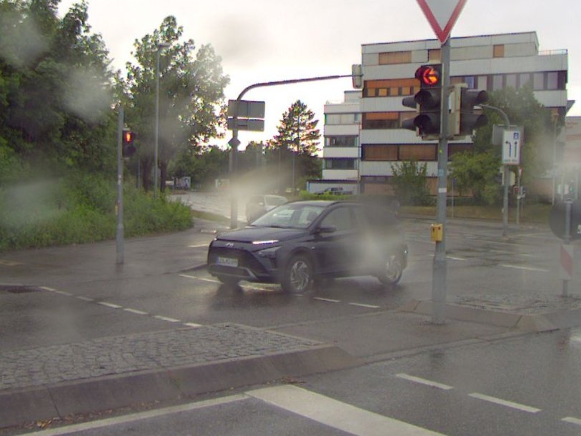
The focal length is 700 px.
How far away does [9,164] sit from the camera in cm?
1919

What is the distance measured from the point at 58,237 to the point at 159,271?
5.74 metres

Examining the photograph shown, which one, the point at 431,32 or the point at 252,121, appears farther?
the point at 252,121

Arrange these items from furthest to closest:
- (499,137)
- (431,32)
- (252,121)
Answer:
(499,137)
(252,121)
(431,32)

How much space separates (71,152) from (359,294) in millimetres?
16222

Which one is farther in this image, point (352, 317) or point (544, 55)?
point (544, 55)

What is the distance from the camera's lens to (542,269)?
11.1 meters

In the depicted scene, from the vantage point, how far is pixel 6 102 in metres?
21.1

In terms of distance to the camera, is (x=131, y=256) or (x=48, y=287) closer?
(x=48, y=287)

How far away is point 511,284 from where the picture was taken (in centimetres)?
1114

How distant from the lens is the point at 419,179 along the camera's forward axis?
69.6 metres

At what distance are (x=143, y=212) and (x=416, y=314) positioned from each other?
49.0 feet

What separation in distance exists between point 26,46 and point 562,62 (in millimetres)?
58534

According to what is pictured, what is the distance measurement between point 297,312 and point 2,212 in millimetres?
9573

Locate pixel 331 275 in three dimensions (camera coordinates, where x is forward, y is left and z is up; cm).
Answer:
(1232, -65, -94)

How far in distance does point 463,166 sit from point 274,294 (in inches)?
2050

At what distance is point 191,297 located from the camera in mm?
10117

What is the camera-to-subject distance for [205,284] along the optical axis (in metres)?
11.7

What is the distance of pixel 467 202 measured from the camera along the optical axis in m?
61.6

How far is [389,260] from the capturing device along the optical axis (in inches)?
537

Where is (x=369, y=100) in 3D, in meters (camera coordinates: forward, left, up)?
(74.86, -7.86, 11.75)

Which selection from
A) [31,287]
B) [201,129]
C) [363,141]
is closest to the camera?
[31,287]

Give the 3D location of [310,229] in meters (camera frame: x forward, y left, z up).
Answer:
(12.07, -0.30, -0.18)
